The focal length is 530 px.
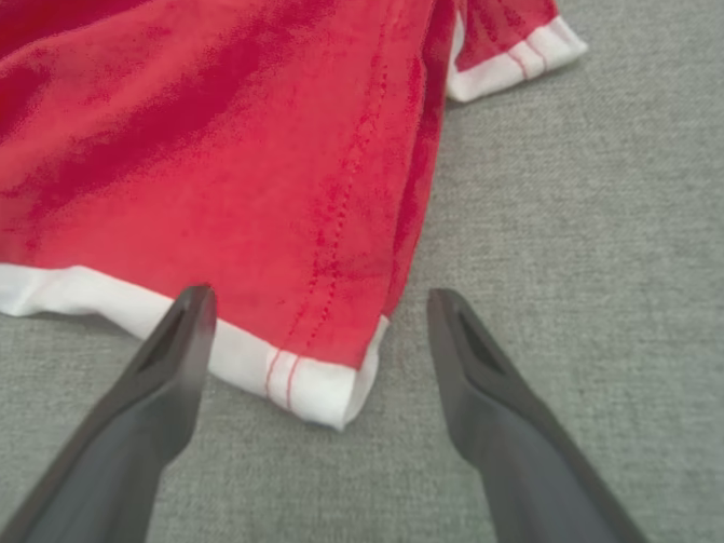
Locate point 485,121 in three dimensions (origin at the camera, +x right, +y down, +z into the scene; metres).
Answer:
(0.030, -0.037, 0.135)

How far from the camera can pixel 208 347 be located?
0.322 feet

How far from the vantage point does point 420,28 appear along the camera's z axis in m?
0.12

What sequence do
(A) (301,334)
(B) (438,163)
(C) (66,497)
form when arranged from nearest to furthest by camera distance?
(C) (66,497) → (A) (301,334) → (B) (438,163)

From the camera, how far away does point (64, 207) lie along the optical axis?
13.4 centimetres

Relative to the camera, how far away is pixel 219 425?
0.11 metres

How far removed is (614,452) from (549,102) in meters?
0.08

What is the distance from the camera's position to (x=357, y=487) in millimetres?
104

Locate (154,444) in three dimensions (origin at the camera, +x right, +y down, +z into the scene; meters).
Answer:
(-0.031, 0.026, 0.077)

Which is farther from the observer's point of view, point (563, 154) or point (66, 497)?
point (563, 154)

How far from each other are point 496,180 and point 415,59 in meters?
0.03

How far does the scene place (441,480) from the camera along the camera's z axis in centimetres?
10.2

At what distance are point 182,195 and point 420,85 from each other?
0.06m

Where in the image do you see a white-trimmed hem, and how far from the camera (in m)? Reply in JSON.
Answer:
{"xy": [42, 288], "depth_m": 0.130}

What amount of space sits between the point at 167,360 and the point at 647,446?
0.275ft

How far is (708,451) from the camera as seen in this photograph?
97 millimetres

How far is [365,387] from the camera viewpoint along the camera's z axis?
10.7cm

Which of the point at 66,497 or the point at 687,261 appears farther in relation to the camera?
the point at 687,261
